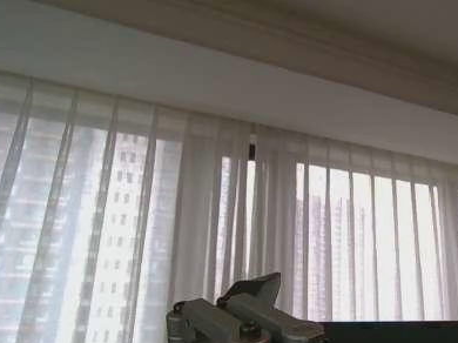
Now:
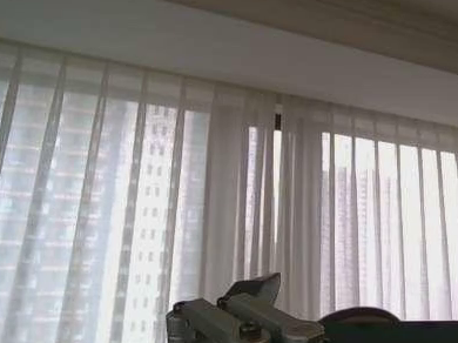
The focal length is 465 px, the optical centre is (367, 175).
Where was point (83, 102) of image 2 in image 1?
[49, 129]
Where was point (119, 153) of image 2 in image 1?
[84, 182]
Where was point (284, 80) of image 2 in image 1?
[260, 110]
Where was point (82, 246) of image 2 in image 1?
[41, 277]
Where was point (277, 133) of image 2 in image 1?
[251, 163]
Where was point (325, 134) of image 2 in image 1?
[300, 165]
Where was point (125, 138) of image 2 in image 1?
[91, 166]
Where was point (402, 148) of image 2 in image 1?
[376, 179]
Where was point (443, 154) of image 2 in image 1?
[417, 186]
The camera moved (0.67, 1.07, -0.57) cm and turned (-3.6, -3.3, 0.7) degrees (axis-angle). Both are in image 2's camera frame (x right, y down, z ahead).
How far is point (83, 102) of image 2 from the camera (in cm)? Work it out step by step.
Match in image 1: (49, 129)
Lens distortion: too large to triangulate
Estimated depth ≈ 232.4 cm
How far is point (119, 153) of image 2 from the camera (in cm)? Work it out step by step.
Match in image 1: (84, 182)
Lens distortion: small
Corrected for the turn = (84, 182) rotated by (3.6, 3.3, -0.7) degrees = (119, 156)
Parallax in y = 156 - 153 = 3 px, too small to triangulate
Estimated depth ≈ 234.9 cm
